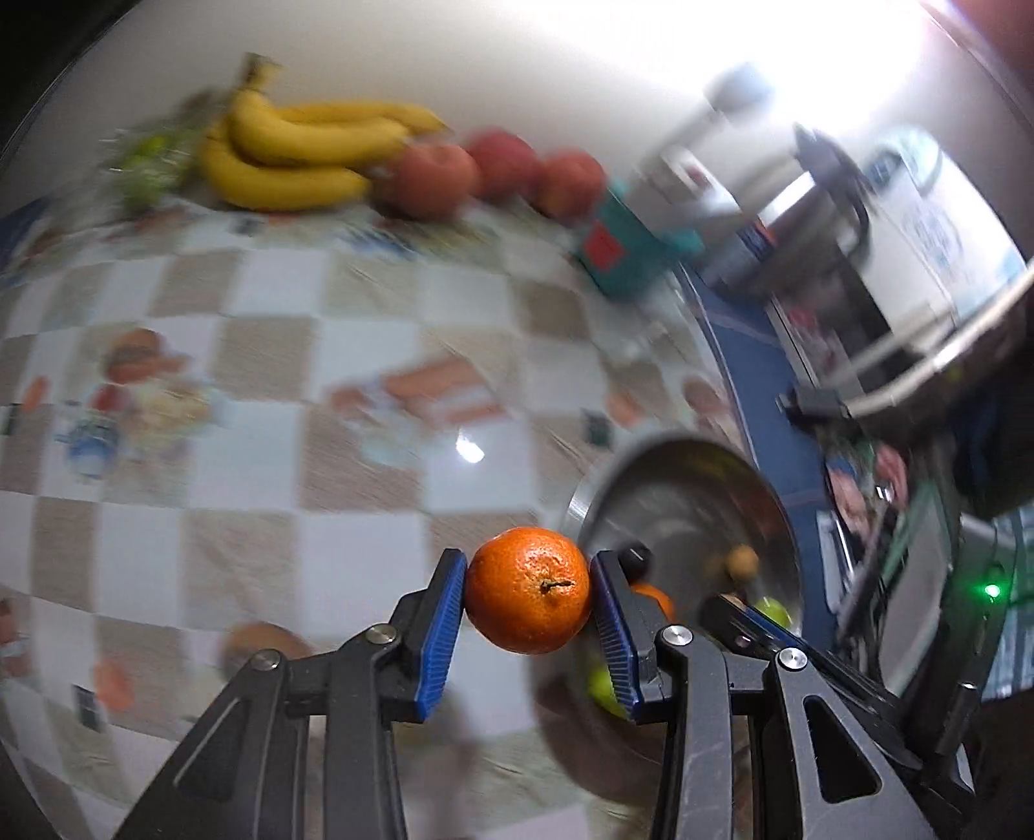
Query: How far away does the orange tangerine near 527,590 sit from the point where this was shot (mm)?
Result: Approx. 102 mm.
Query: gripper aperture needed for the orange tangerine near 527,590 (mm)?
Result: Approx. 36 mm.
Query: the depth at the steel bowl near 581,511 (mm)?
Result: Approx. 202 mm.
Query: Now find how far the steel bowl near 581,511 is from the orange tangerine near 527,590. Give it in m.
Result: Approx. 0.104 m.
